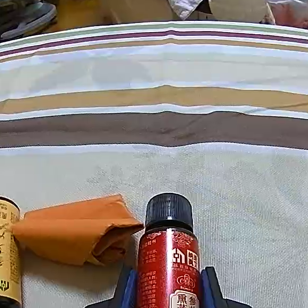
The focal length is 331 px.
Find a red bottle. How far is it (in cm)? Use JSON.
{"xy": [168, 295], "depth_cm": 10.5}
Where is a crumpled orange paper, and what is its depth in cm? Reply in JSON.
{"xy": [82, 238], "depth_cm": 12.1}
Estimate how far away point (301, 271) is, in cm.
13.0
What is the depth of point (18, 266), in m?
0.126
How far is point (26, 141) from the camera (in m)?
0.193
